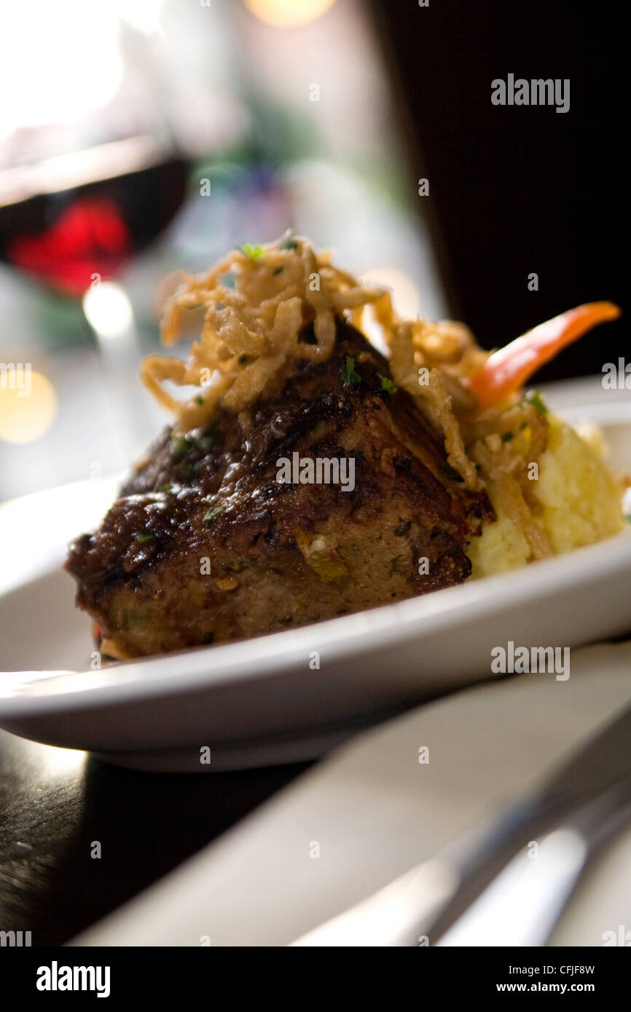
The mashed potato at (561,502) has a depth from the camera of 35.0 centimeters.
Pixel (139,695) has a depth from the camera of 25.7 centimeters.
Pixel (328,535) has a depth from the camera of 31.2 centimeters.
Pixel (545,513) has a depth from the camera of 34.8 centimeters.
